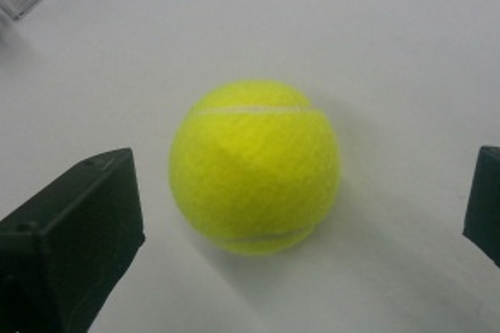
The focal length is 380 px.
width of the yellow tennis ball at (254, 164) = 2.4 inches
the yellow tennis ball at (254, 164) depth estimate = 4.5 inches
